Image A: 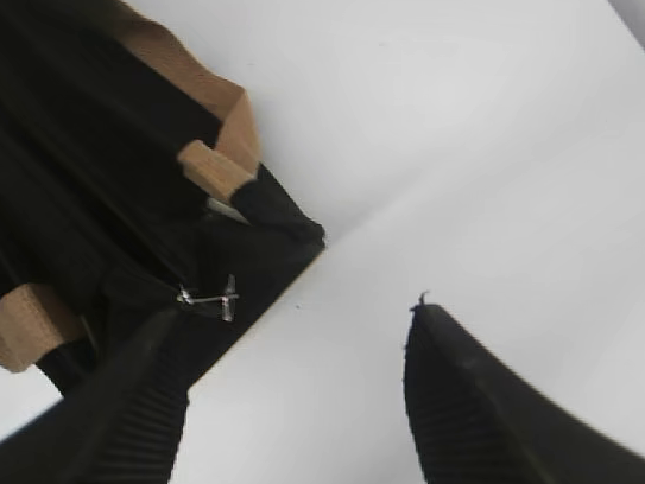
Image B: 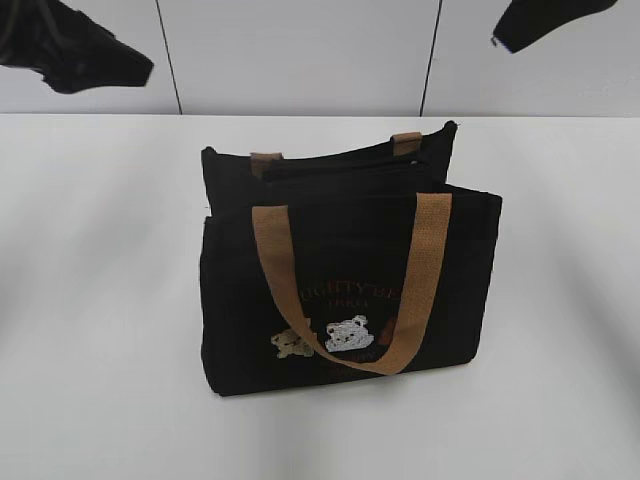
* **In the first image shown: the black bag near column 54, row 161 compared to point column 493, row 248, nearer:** the black bag near column 54, row 161
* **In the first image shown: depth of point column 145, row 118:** 33.3 cm
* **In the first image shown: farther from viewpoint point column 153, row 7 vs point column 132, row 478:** point column 153, row 7
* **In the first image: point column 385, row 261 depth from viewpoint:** 39.9 cm
